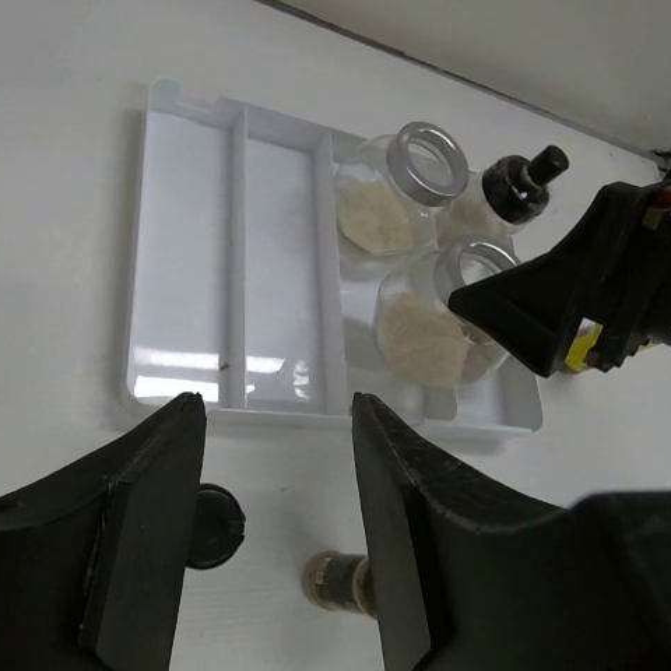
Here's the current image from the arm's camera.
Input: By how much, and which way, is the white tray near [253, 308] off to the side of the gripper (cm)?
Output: left 2.9 centimetres
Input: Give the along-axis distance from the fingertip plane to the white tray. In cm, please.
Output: about 21.5 centimetres
